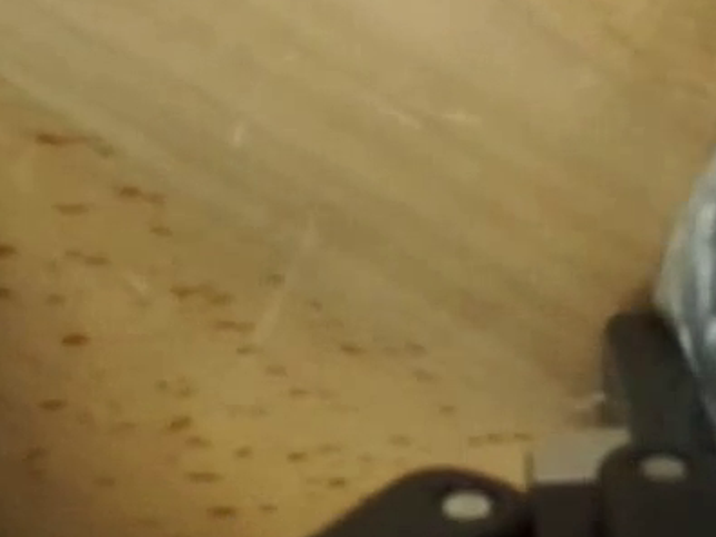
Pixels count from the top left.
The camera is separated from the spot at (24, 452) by 17.1 centimetres.
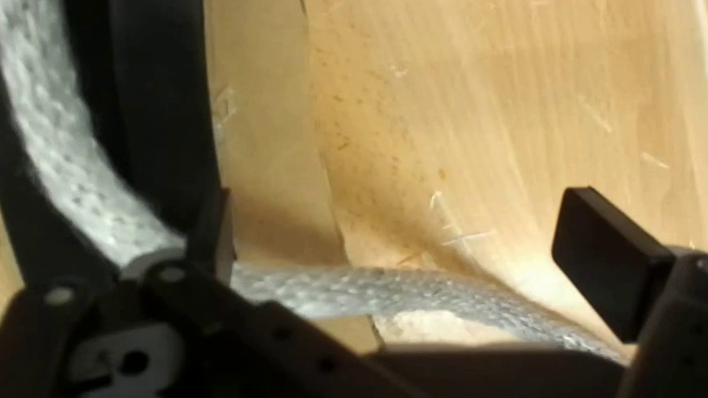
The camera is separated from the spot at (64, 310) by 9.8 centimetres.
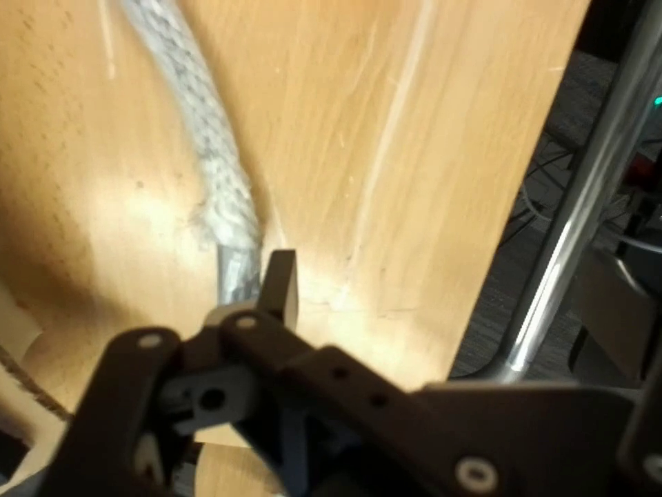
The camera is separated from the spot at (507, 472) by 6.8 centimetres.
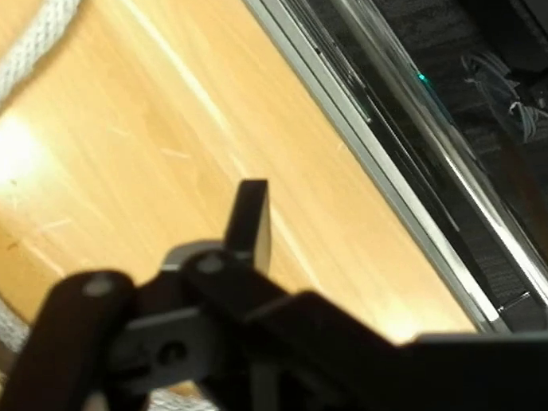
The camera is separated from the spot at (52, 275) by 43.0 centimetres.
